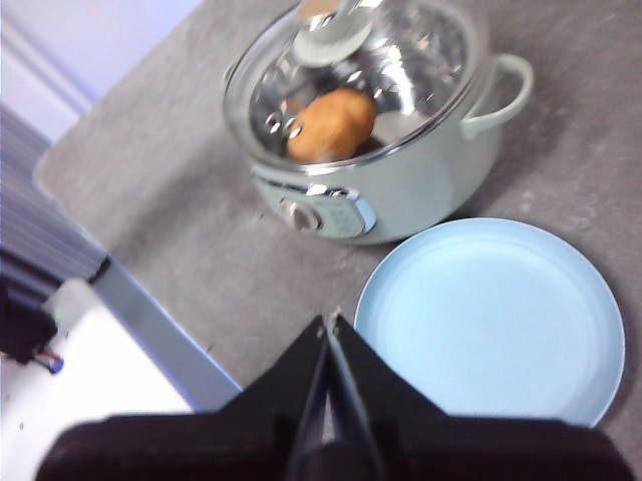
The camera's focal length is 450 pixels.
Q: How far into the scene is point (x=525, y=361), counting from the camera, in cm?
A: 35.4 cm
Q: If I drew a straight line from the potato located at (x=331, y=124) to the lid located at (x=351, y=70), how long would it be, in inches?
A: 3.9 in
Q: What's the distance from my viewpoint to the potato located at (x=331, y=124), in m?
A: 0.417 m
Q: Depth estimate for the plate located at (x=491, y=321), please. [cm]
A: 37.8 cm
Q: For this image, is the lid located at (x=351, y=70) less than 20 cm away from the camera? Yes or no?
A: no
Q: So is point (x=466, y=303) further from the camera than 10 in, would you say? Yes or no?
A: yes
